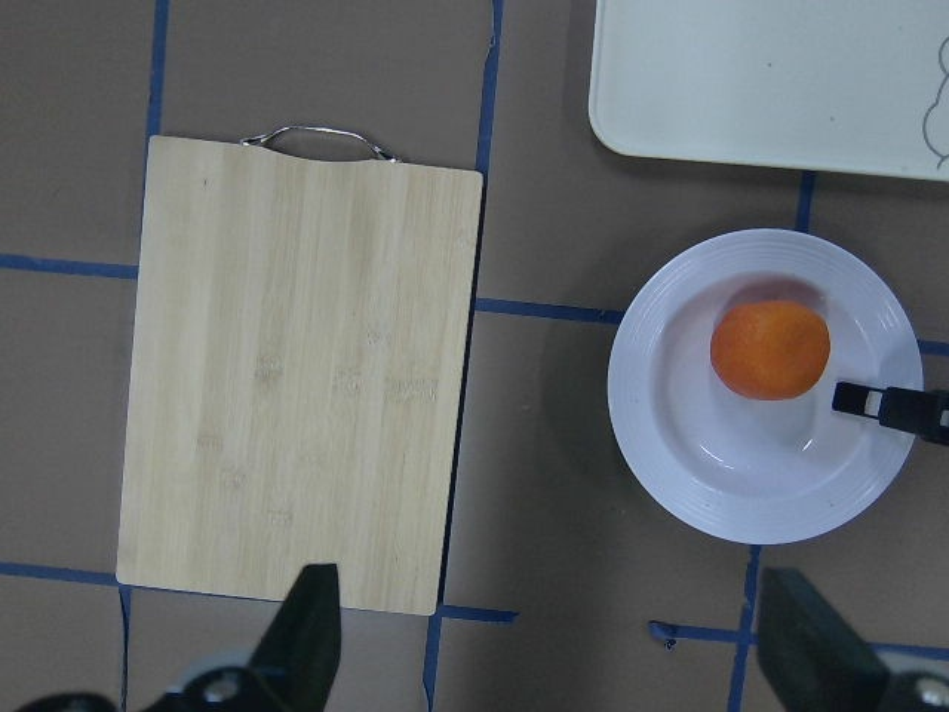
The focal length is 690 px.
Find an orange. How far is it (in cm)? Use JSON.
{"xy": [768, 344], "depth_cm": 45.7}
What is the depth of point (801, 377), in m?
0.450
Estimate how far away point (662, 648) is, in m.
0.540
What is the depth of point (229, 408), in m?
0.518
